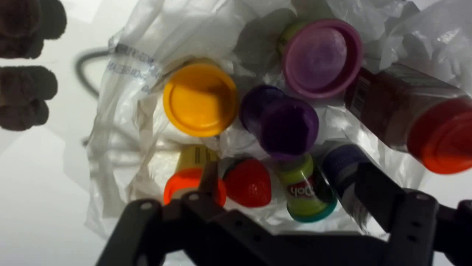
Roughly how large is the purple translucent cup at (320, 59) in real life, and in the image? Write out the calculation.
Actual size ≈ 5.1 cm
Edge pixels: (282, 64), (362, 54)
Size in the image = √((362 − 282)² + (64 − 54)²) = 81 px
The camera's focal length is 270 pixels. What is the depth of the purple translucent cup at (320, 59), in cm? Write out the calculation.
Distance = focal length × actual size / size in the image = 270 × 5.1 / 81 = 17.0 cm
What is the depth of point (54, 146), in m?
0.25
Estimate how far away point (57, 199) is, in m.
0.29
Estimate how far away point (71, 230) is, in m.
0.31
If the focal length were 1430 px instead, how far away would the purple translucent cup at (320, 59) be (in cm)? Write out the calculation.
Distance = focal length × actual size / size in the image = 1430 × 5.1 / 81 = 90.0 cm
